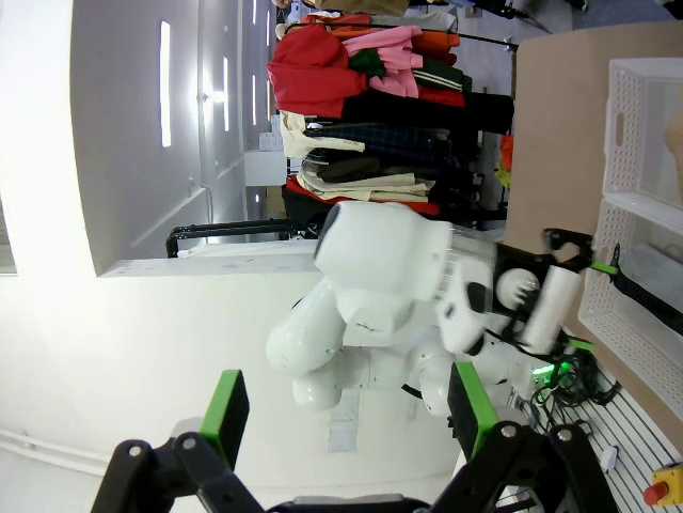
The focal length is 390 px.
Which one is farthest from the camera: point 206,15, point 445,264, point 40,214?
point 206,15

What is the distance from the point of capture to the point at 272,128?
643.3cm

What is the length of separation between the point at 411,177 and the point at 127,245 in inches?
69.90

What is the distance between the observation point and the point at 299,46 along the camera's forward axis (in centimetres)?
156.4

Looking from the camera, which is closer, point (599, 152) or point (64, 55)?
point (599, 152)

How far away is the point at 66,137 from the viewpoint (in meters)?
1.497

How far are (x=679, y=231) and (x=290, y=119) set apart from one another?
5.523 feet

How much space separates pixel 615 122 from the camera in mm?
445

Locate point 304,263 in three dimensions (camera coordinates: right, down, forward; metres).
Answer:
(-0.212, -0.005, 1.990)

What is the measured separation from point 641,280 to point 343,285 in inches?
18.40

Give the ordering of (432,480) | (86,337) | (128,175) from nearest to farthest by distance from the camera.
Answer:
(86,337) → (128,175) → (432,480)

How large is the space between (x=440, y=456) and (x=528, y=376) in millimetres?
1843

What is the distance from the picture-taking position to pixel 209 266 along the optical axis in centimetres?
195.4

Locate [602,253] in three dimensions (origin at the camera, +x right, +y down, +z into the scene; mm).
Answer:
(407, -17, 521)

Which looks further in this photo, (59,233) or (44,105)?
(59,233)

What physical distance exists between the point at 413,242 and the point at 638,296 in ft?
1.083

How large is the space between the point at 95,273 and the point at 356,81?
1.635 meters

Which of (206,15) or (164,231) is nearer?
(164,231)

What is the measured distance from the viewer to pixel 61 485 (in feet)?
6.162

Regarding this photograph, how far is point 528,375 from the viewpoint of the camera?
2.943 ft

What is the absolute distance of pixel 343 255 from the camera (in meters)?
0.385

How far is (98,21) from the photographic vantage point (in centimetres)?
150.1

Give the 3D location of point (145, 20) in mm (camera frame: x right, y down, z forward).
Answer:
(-1399, -1700, 2067)
